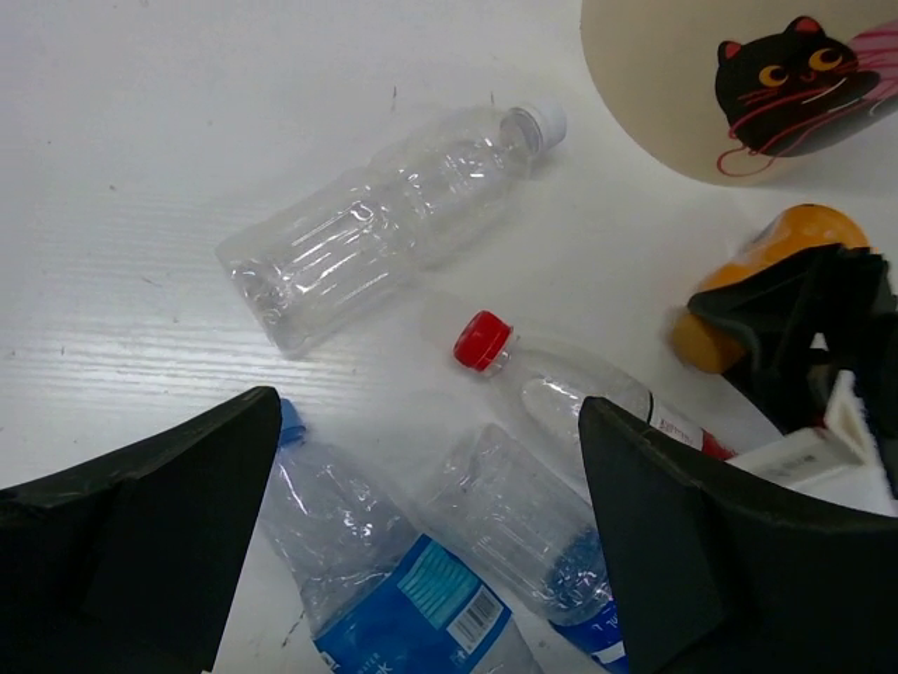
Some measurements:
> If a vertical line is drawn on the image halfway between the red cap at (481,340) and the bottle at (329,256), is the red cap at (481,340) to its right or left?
right
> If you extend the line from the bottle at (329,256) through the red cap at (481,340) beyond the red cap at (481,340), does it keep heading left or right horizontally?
right
